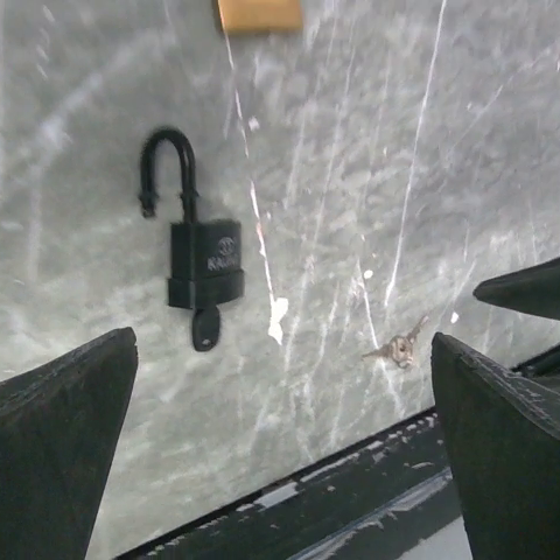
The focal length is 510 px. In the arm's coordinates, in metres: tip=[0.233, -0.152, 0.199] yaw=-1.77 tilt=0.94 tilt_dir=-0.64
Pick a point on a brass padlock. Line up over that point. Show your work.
Brass padlock: pixel (258, 22)
Going straight down, the gripper lands at: (141, 291)
Error right in the picture ≈ 0.065 m
Error up in the picture ≈ 0.166 m
Picture right, in the arm's axes = (cos(yaw), sin(yaw)) = (cos(-1.77), sin(-1.77)) = (-0.198, -0.980)
Picture up, in the arm's axes = (-sin(yaw), cos(yaw)) = (0.980, -0.198)
Move = error right × picture right + error up × picture up = 0.065 × (-0.198, -0.980) + 0.166 × (0.980, -0.198) = (0.150, -0.097) m
Goal = tip + move = (0.233, -0.152) + (0.150, -0.097) = (0.383, -0.249) m
Length of the move = √(0.150² + (-0.097)²) = 0.179 m
Lined up before the move (within 0.02 m)? 0.179 ≥ 0.02, so no
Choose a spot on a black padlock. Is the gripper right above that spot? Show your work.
Black padlock: pixel (207, 242)
Going straight down, the gripper lands at: (141, 291)
Error right in the picture ≈ 0.030 m
Error up in the picture ≈ 0.032 m
Picture right, in the arm's axes = (cos(yaw), sin(yaw)) = (cos(-1.77), sin(-1.77)) = (-0.198, -0.980)
Picture up, in the arm's axes = (-sin(yaw), cos(yaw)) = (0.980, -0.198)
Move = error right × picture right + error up × picture up = 0.030 × (-0.198, -0.980) + 0.032 × (0.980, -0.198) = (0.025, -0.036) m
Goal = tip + move = (0.233, -0.152) + (0.025, -0.036) = (0.258, -0.188) m
Length of the move = √(0.025² + (-0.036)²) = 0.044 m
Lined up (within 0.02 m)? 0.044 ≥ 0.02, so no
